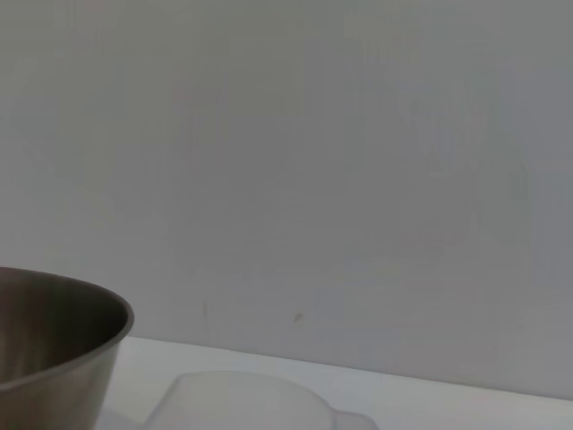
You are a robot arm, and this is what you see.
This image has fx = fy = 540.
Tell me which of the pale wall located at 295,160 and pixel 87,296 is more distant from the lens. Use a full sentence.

When the pale wall located at 295,160 and pixel 87,296 are compared by camera distance, the farther is the pale wall located at 295,160.

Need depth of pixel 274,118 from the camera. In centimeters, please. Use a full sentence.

The range from the camera to pixel 274,118 is 44.6 centimeters.

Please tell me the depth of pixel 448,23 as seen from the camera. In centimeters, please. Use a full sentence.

In camera coordinates, pixel 448,23 has a depth of 41.3 centimeters.

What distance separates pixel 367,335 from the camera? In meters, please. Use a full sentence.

Looking through the camera, pixel 367,335 is about 0.465 meters away.

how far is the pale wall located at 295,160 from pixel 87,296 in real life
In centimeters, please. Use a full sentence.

In the real scene, pixel 87,296 and the pale wall located at 295,160 are separated by 20.8 centimeters, point to point.

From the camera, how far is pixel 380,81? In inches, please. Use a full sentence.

The range from the camera to pixel 380,81 is 16.8 inches.

